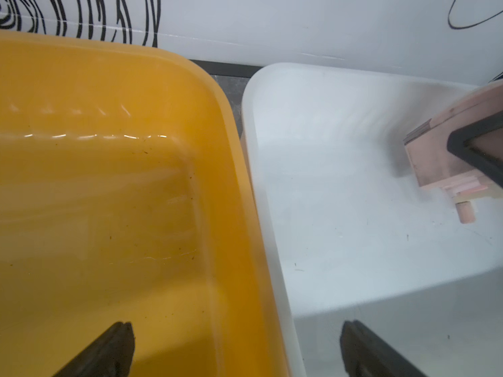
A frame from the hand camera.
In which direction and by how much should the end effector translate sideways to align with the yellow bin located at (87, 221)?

Centering the tool tip on the yellow bin located at (87, 221) calls for a sideways translation of 11.1 cm to the left.

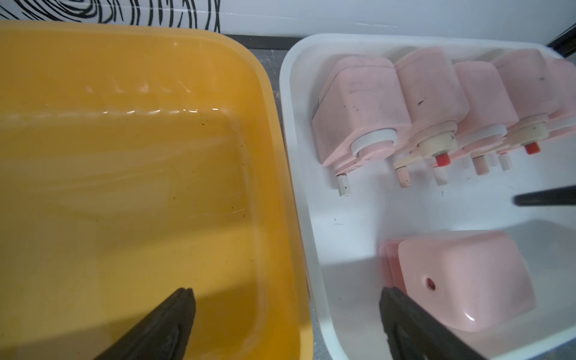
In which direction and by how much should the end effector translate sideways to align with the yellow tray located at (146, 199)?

Centering the tool tip on the yellow tray located at (146, 199) calls for a sideways translation of 12.2 cm to the left.

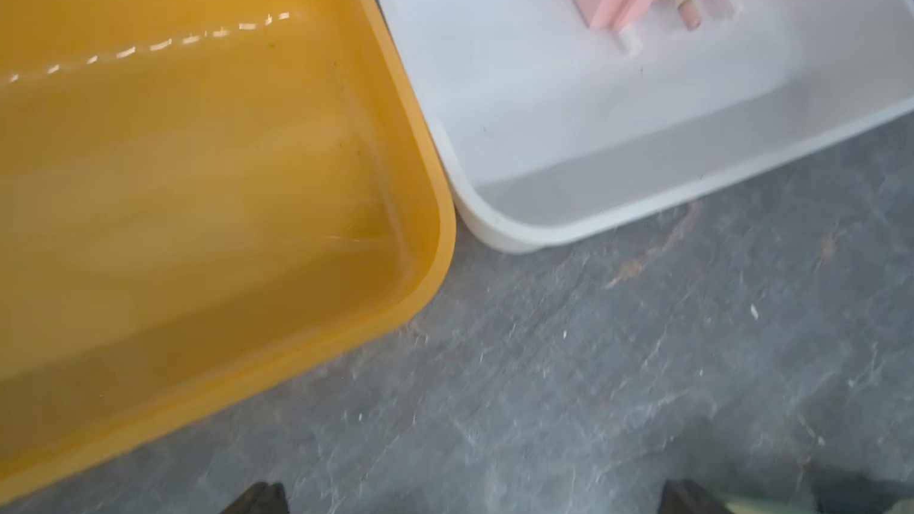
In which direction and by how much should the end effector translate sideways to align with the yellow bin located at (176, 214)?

Centering the tool tip on the yellow bin located at (176, 214) calls for a sideways translation of 18.0 cm to the left.

